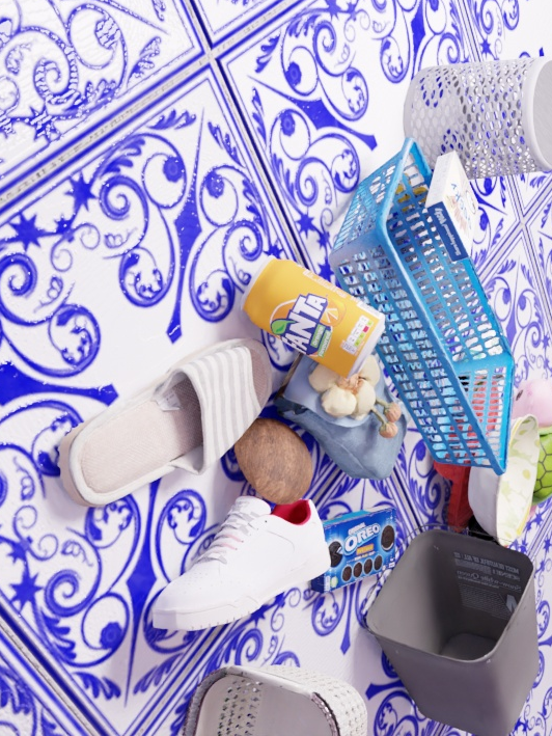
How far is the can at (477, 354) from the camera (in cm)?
140.1
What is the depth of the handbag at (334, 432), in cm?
110.6
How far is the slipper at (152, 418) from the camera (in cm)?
93.5
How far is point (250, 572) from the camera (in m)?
0.946
